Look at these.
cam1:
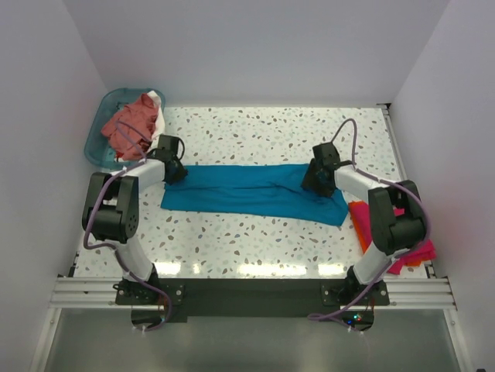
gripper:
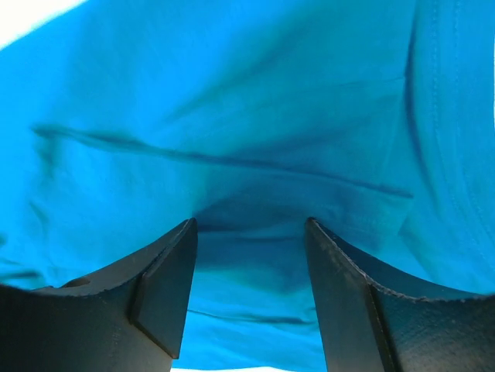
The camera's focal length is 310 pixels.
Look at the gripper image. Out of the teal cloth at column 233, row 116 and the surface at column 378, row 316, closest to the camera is the surface at column 378, row 316.
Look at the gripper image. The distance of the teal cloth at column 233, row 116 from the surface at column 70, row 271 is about 14 cm.
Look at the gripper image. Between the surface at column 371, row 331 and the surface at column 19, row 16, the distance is 18 cm.
